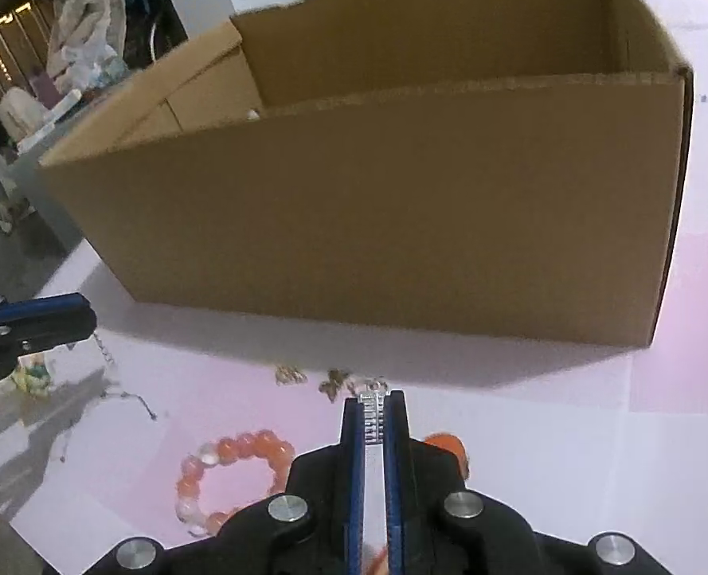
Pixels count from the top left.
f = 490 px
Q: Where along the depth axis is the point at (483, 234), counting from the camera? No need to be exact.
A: 0.15 metres.
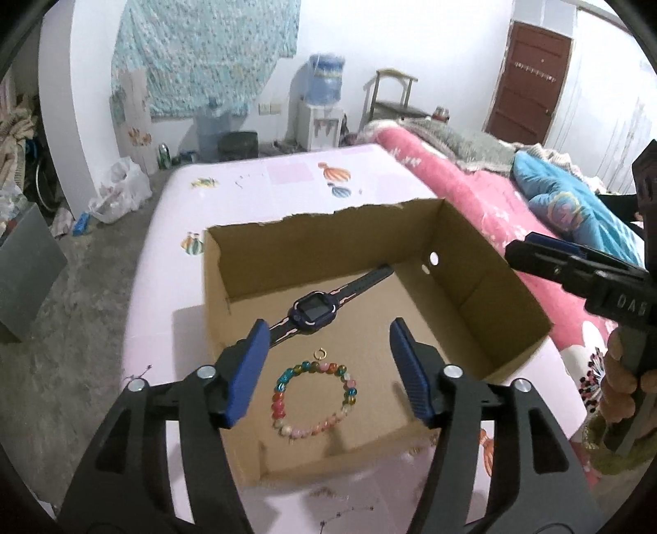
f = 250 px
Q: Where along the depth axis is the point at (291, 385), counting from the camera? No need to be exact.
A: 0.23 metres.
